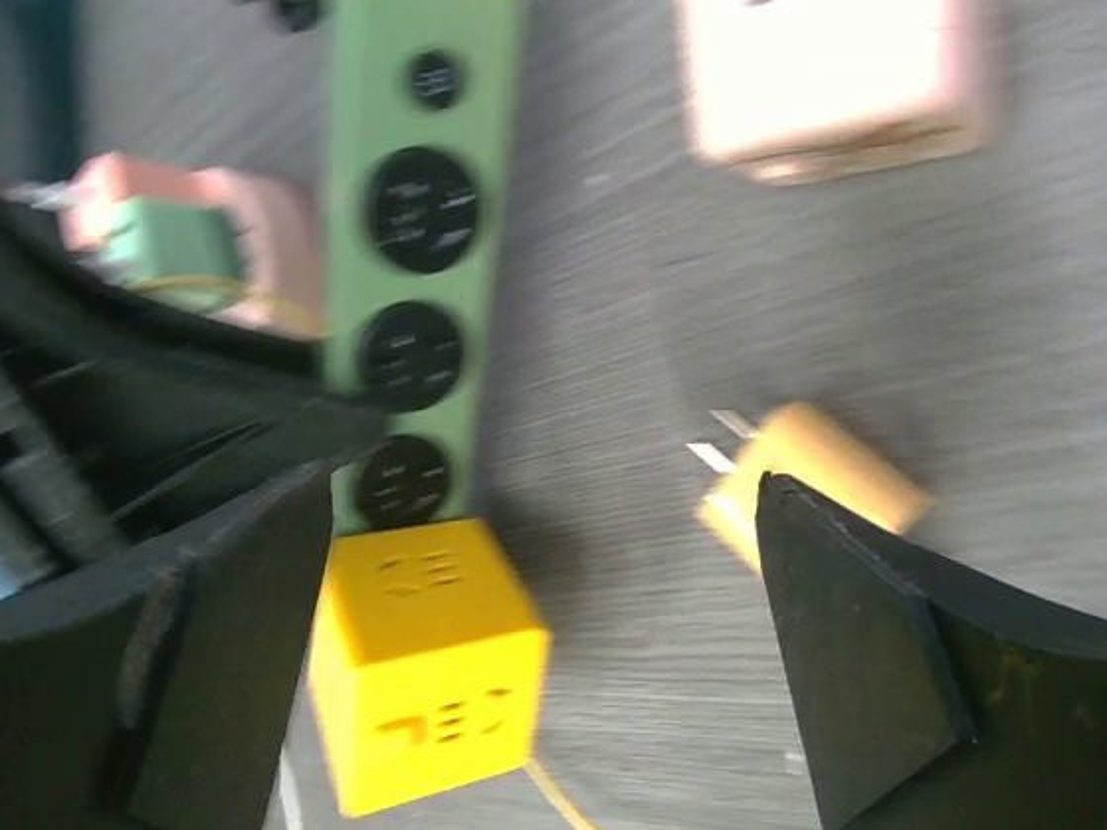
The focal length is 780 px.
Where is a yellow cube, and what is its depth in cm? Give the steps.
Position in the image: (428, 632)
Opposite edges: (398, 530), (458, 785)
Size in pixels = sqrt((458 - 398)^2 + (785 - 530)^2) = 262 px
Actual size ≈ 7.7 cm
Distance from the camera = focal length * actual size / size in pixels = 780 * 7.7 / 262 = 22.9 cm
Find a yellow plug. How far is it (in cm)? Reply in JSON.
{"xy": [799, 442], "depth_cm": 19.9}
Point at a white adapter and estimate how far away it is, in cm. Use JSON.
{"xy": [834, 36], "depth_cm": 15.4}
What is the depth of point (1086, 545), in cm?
18.5
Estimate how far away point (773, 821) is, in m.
0.242
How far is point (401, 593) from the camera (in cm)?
22.3
